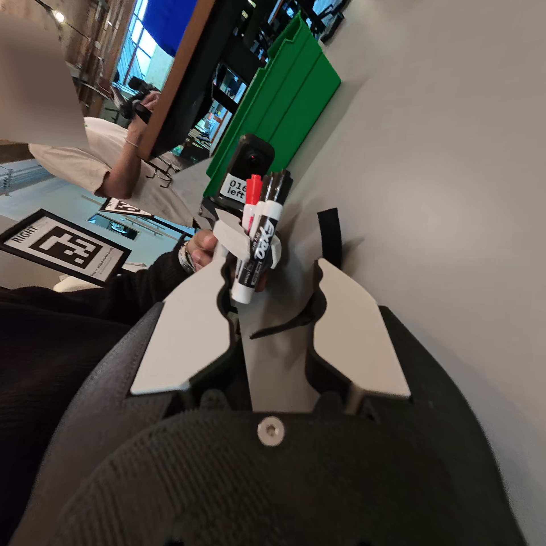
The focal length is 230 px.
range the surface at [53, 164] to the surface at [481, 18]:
112.6 cm.
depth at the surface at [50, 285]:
319.8 cm.
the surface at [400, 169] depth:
19.0 cm.
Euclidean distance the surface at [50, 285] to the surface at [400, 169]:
440.8 cm.
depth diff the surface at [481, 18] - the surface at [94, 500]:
14.2 cm.
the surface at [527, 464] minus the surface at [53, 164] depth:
-71.3 cm.
